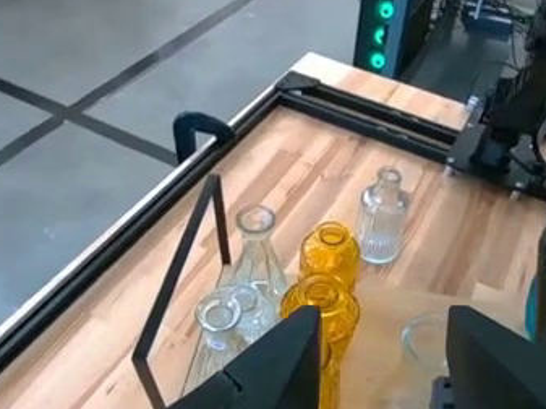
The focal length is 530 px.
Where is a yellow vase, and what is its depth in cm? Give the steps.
Location: (331, 247)
Edges: (302, 246), (358, 260)
Size in pixels = √((358 - 302)² + (260 - 246)²) = 58 px
Real size ≈ 5.8 cm
Distance from the camera = focal length × real size / size in pixels = 530 × 5.8 / 58 = 53.0 cm
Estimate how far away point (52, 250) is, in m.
1.708
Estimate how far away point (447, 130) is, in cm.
88.4
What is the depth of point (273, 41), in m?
2.788
